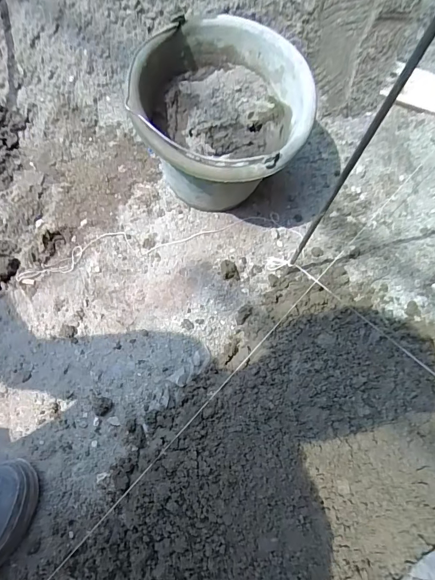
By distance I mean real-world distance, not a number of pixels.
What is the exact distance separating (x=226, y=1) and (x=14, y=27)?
53.7cm

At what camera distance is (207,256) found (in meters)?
0.665

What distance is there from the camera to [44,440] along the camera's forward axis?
0.544 meters

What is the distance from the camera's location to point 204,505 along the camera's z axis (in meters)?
0.464

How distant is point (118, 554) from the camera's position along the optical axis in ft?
1.498

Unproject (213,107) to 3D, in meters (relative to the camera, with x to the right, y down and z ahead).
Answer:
(-0.010, -0.265, 0.631)

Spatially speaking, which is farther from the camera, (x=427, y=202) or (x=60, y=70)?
(x=60, y=70)

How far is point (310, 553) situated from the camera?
45.0 centimetres

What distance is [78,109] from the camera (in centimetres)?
80.8

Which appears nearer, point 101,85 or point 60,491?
point 60,491

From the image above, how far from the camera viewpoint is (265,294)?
0.631 meters

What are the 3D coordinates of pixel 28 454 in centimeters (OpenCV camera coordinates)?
(-29.8, 26.1, 53.0)

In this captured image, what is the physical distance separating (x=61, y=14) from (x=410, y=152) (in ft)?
2.470

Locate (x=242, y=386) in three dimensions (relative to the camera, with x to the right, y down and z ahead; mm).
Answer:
(35, 149, 539)

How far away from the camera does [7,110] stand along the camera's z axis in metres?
0.885

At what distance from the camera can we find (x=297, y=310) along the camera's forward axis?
591 millimetres

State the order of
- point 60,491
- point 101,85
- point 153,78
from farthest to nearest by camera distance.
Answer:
point 101,85 → point 153,78 → point 60,491

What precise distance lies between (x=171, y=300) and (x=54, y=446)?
302mm

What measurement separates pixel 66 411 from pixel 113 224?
0.346m

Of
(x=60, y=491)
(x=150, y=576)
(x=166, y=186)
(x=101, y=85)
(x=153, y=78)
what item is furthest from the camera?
(x=101, y=85)

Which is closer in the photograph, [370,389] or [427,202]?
[370,389]

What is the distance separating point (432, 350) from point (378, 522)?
290 millimetres

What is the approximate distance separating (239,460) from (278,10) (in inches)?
31.78
